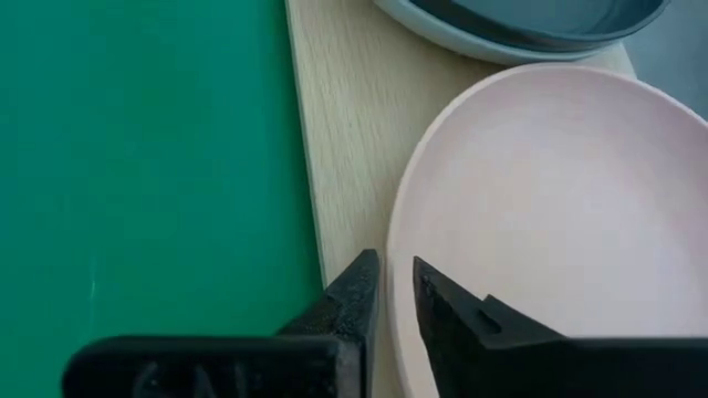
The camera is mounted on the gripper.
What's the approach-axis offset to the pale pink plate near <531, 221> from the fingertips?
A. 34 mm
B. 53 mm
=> B
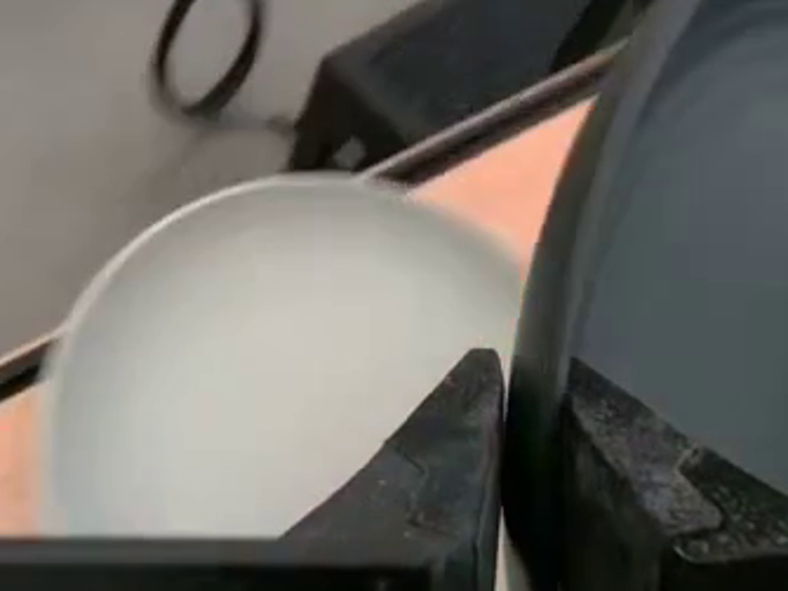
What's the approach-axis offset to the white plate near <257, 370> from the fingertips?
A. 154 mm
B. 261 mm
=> A
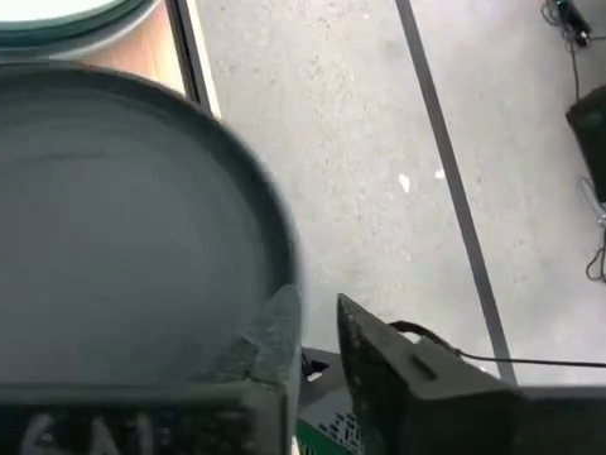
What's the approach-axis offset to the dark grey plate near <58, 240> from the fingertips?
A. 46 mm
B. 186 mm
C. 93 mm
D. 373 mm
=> C
